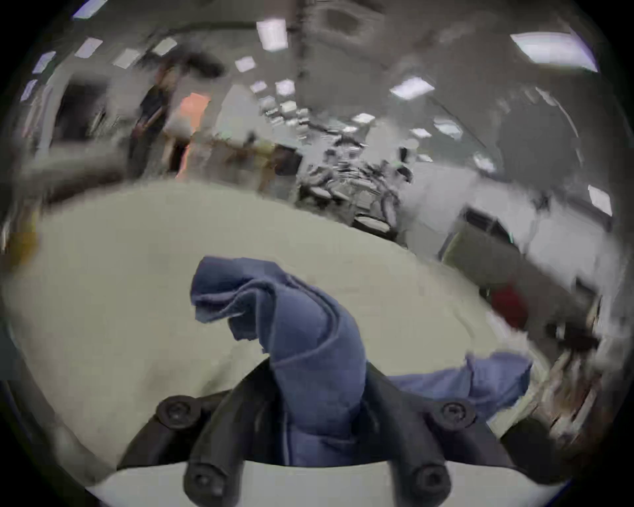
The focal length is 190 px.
| depth at point (193, 312) | 26.5 centimetres |
| distant one of point (217, 340), point (182, 362) | Point (217, 340) |
| Euclidean distance point (193, 312) to point (182, 362) | 10.0 centimetres |
| 3D dist point (382, 141) to point (221, 367) | 652.1 centimetres |
| point (200, 327) depth value | 24.6 centimetres |
| point (221, 367) distance from lens | 20.1 centimetres |
| measured distance point (217, 340) to point (438, 233) | 316.3 centimetres |
